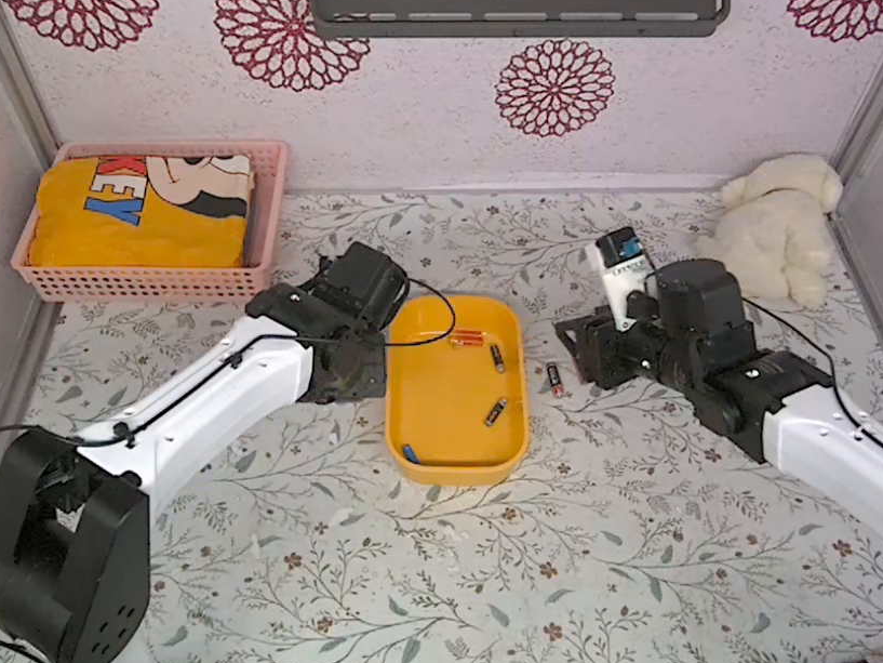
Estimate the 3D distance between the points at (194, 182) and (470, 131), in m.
0.414
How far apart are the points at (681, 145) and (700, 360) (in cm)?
66.8
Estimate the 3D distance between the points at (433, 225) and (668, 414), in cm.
43.2
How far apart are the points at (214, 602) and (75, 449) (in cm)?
45.3
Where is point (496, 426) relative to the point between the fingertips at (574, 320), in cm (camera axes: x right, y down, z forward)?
-7.2, 13.8, 12.3
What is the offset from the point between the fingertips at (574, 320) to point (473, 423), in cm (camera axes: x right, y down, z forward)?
-10.0, 13.4, 12.6
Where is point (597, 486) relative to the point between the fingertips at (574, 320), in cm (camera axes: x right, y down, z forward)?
4.2, 19.9, 7.8
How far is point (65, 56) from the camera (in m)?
1.090
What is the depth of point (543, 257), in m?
1.169
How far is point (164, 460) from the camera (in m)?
0.488
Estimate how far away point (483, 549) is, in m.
0.892
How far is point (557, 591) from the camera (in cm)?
86.6
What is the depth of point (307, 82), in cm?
113.7
